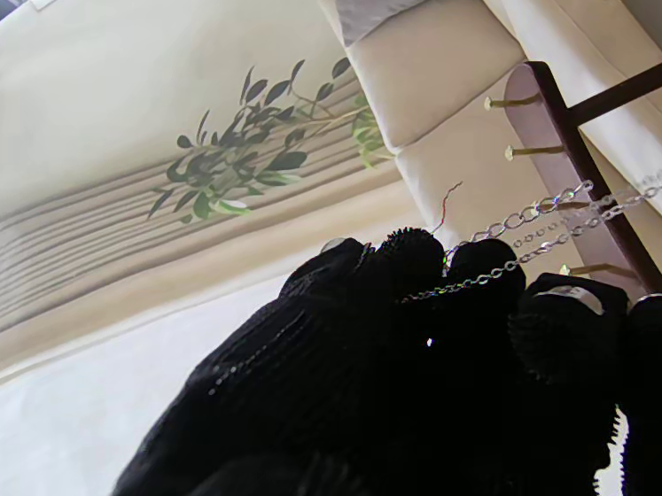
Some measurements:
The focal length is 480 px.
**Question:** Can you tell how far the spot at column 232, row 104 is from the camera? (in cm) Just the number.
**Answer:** 73.9

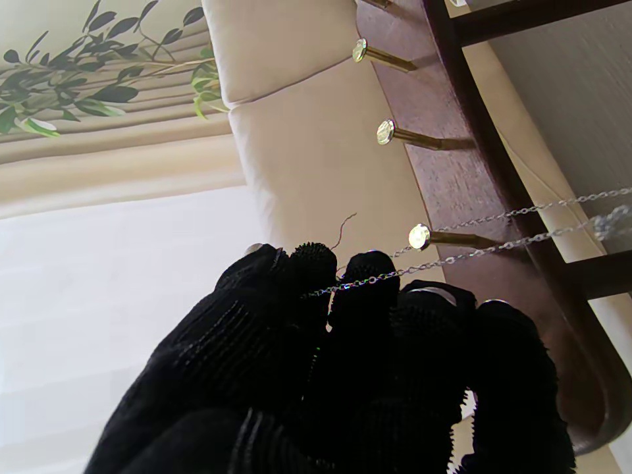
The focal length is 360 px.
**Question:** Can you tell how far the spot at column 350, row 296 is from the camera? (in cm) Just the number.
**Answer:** 11.3

